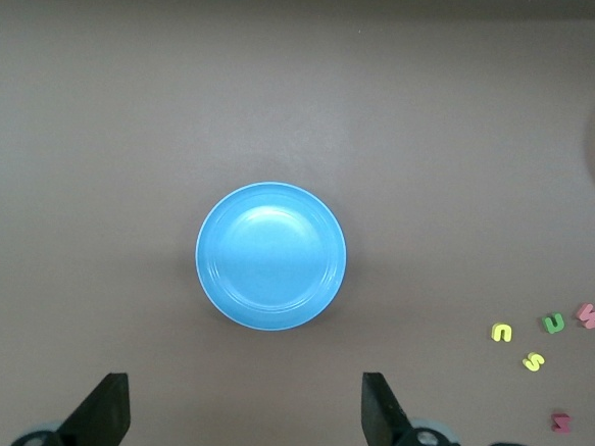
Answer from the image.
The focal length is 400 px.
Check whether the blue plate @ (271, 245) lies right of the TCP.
Yes.
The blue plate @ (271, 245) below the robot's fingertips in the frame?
No.
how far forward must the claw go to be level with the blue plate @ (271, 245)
374 mm.
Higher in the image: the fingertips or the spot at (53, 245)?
The spot at (53, 245).
